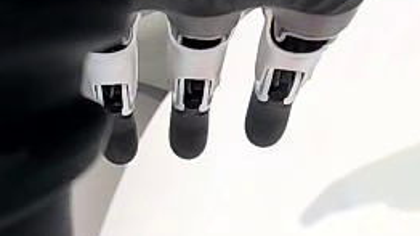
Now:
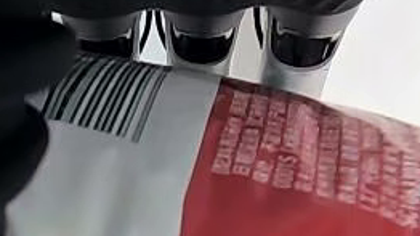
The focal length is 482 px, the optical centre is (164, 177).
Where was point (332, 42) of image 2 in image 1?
on the gripper
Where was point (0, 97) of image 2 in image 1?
on the gripper
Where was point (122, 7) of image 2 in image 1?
on the gripper
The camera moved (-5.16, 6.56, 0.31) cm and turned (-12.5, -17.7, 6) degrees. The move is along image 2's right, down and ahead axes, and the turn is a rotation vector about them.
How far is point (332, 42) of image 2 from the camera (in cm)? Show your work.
In image 1: it moves with the camera, so can't triangulate
Depth ≈ 11.0 cm
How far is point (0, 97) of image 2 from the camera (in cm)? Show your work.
In image 1: it moves with the camera, so can't triangulate
Depth ≈ 5.2 cm
